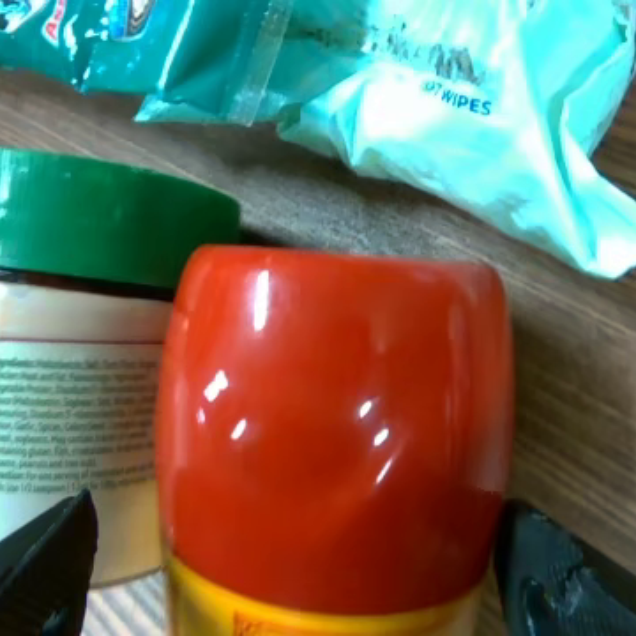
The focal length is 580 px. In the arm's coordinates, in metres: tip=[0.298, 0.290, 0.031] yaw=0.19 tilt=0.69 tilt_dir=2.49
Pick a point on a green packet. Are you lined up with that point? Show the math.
Green packet: pixel (184, 52)
Spot straight below the gripper: (293, 526)
Offset right in the image ~ -0.024 m
Offset up in the image ~ 0.087 m
Image right, in the arm's axes = (cos(yaw), sin(yaw)) = (cos(0.19), sin(0.19)) = (0.982, 0.189)
Image up, in the arm's axes = (-sin(yaw), cos(yaw)) = (-0.189, 0.982)
Move = offset right * image right + offset up * image up = -0.024 * (0.982, 0.189) + 0.087 * (-0.189, 0.982) = (-0.040, 0.081) m
New position = tip + move = (0.298, 0.290) + (-0.040, 0.081) = (0.258, 0.371) m
Length of the move = sqrt((-0.040)**2 + 0.081**2) = 0.090 m
Lined up (within 0.02 m)? 0.090 >= 0.02, so no
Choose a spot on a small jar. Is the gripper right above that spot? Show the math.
Small jar: pixel (71, 232)
Spot straight below the gripper: (293, 526)
Offset right in the image ~ -0.036 m
Offset up in the image ~ 0.051 m
Image right, in the arm's axes = (cos(yaw), sin(yaw)) = (cos(0.19), sin(0.19)) = (0.982, 0.189)
Image up, in the arm's axes = (-sin(yaw), cos(yaw)) = (-0.189, 0.982)
Move = offset right * image right + offset up * image up = -0.036 * (0.982, 0.189) + 0.051 * (-0.189, 0.982) = (-0.045, 0.043) m
New position = tip + move = (0.298, 0.290) + (-0.045, 0.043) = (0.253, 0.333) m
Length of the move = sqrt((-0.045)**2 + 0.043**2) = 0.062 m
Lined up (within 0.02 m)? 0.062 >= 0.02, so no
